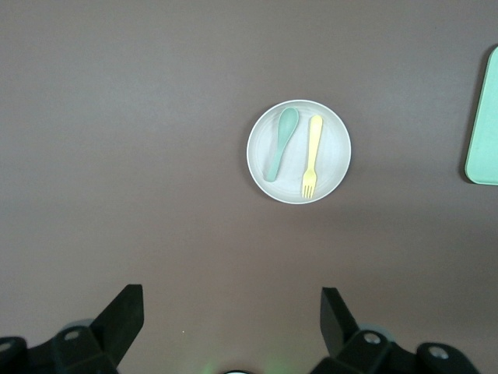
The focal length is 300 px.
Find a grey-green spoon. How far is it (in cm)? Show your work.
Location: (289, 117)
Endpoints: (273, 181), (291, 107)
Size in the image = sqrt((291 - 273)**2 + (181 - 107)**2) = 76 px
Real size ~ 14.5 cm
Depth = focal length * real size / size in the image = 300 * 14.5 / 76 = 57.2 cm
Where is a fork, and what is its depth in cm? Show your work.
Location: (317, 121)
Endpoints: (307, 198), (316, 115)
Size in the image = sqrt((316 - 307)**2 + (198 - 115)**2) = 83 px
Real size ~ 16.3 cm
Depth = focal length * real size / size in the image = 300 * 16.3 / 83 = 58.9 cm
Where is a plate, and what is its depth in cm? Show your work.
Location: (334, 148)
Endpoints: (247, 151), (350, 151)
Size in the image = 350 - 247 = 103 px
Real size ~ 20.2 cm
Depth = focal length * real size / size in the image = 300 * 20.2 / 103 = 58.8 cm
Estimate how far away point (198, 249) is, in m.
0.642
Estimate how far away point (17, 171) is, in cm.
61.5
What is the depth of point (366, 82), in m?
0.575
